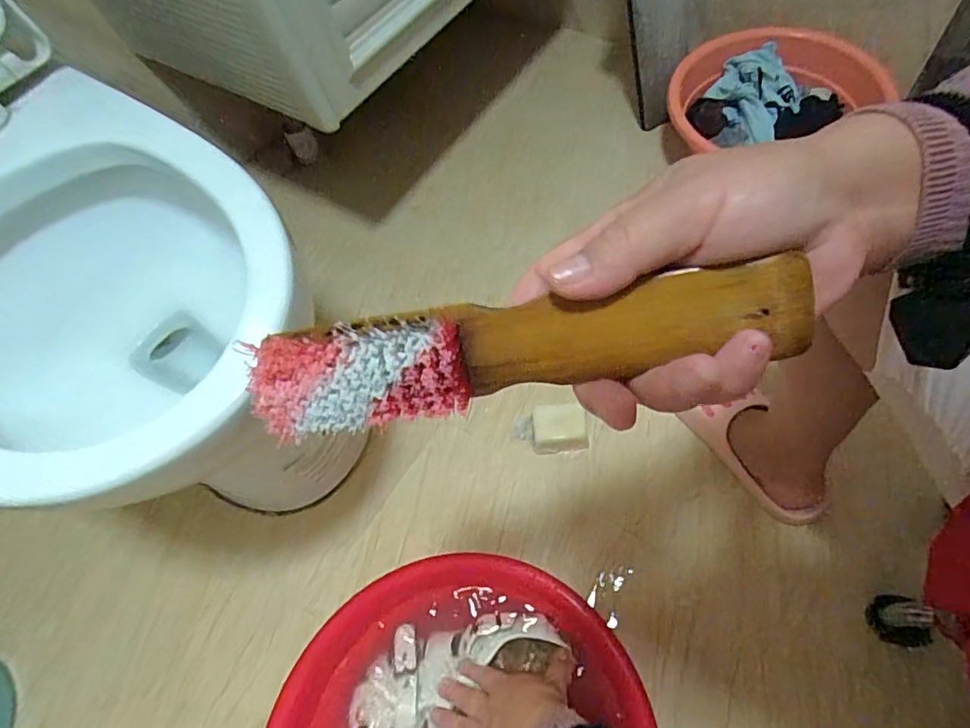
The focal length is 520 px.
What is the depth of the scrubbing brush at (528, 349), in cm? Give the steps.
Edge pixels: (251, 395), (816, 299)
Physical span across the line of sight: about 21.7 cm
Apparent span = sqrt((816 - 251)^2 + (395 - 299)^2) = 573 px
Distance from the camera = focal length * physical span / apparent span = 520 * 21.7 / 573 = 19.7 cm
